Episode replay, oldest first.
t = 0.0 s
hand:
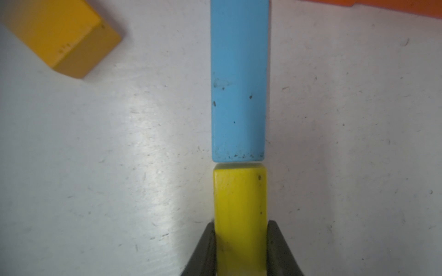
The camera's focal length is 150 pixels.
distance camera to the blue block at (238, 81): 3.1 inches
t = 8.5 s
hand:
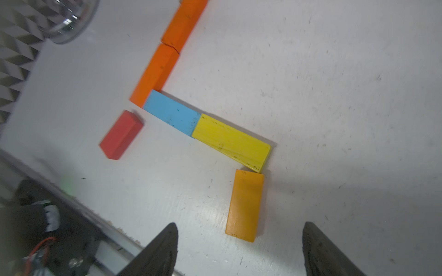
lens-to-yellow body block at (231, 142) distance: 6.5 inches
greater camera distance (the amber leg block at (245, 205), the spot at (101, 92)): the spot at (101, 92)
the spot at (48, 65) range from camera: 12.2 inches
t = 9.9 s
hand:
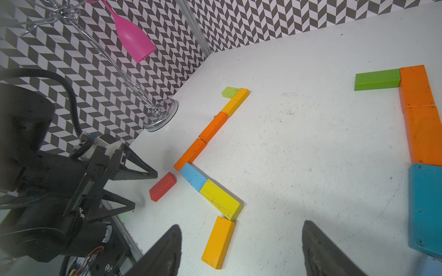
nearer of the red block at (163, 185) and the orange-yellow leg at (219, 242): the orange-yellow leg
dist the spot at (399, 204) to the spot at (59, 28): 33.0 inches
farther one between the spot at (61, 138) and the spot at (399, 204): the spot at (61, 138)
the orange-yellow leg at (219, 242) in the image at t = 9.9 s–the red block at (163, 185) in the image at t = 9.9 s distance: 7.0 inches
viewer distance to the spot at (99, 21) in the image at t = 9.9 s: 20.4 inches
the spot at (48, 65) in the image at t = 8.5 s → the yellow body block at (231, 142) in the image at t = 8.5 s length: 16.5 inches
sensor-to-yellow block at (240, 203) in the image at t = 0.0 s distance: 3.0 inches
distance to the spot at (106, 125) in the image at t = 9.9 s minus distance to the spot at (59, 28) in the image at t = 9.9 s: 4.9 inches
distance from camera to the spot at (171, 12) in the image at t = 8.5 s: 9.6 inches
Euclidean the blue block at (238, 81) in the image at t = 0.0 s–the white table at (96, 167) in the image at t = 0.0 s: 3.4 inches
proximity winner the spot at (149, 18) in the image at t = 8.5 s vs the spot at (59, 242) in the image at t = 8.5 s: the spot at (59, 242) in the image at t = 8.5 s
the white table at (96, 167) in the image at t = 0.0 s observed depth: 3.2 inches
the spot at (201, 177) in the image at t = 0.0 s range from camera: 3.6 inches
